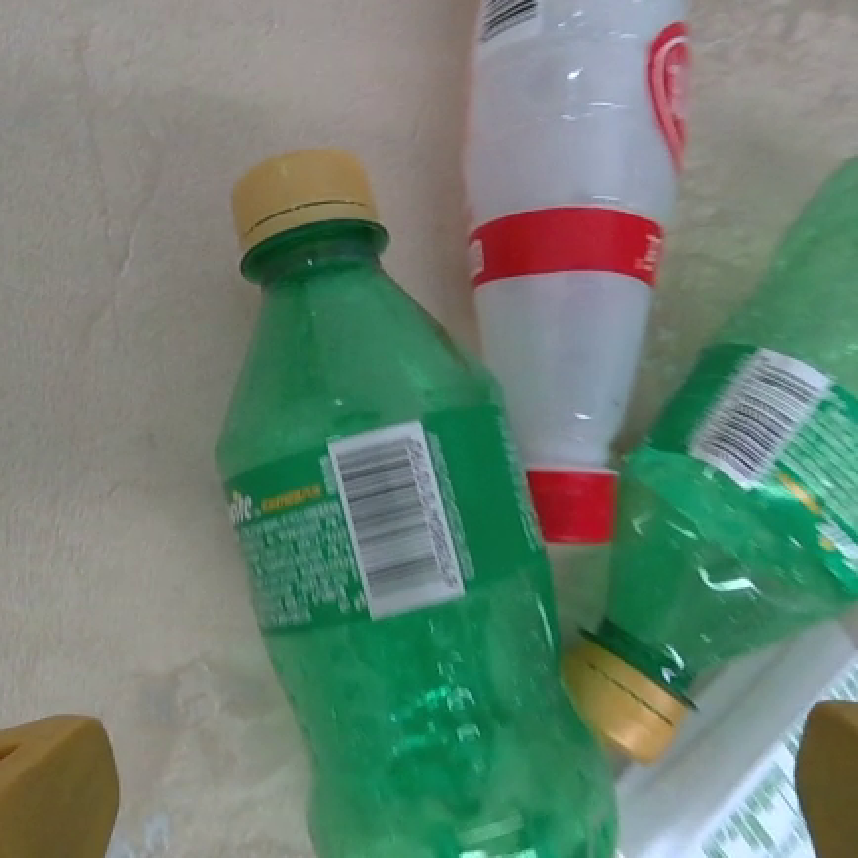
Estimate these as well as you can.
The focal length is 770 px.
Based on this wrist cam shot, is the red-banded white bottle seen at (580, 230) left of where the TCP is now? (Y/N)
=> N
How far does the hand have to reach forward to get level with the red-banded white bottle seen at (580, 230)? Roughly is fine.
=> Depth-wise, along the approach, the red-banded white bottle seen at (580, 230) lies in front of the fingers by 11 cm.
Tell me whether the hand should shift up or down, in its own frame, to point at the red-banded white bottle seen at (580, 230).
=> For pointing at the red-banded white bottle seen at (580, 230), the required vertical shift in the tool frame is up.
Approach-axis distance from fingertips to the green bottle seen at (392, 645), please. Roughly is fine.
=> In the pointing direction, the distance still to close between the jaws and the green bottle seen at (392, 645) is 4 cm.
